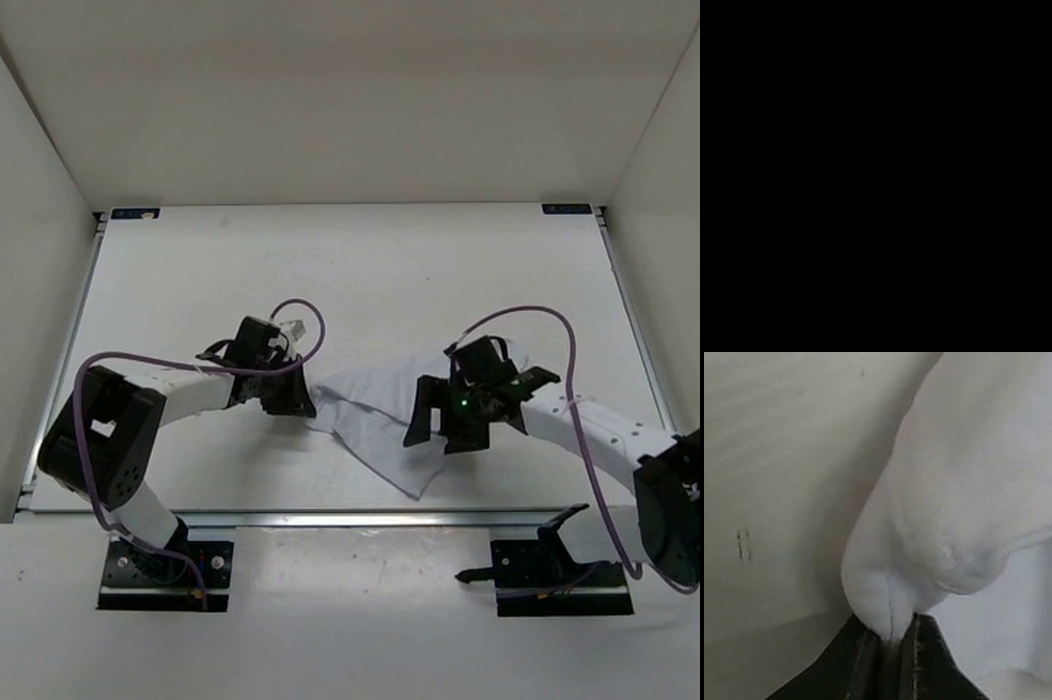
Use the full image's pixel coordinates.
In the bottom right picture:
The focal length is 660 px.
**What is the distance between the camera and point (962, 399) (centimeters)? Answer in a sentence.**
The distance from the camera to point (962, 399) is 13.4 cm.

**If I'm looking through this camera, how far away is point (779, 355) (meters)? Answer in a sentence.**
The z-distance from the camera to point (779, 355) is 0.117 m.

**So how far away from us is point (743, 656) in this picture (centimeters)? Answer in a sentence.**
Along the camera's viewing axis, point (743, 656) is 13.6 cm out.

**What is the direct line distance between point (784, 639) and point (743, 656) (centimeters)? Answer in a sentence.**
A string stretched from point (784, 639) to point (743, 656) would measure 0.9 cm.

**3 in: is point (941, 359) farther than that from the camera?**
yes

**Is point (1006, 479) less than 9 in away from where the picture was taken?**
yes

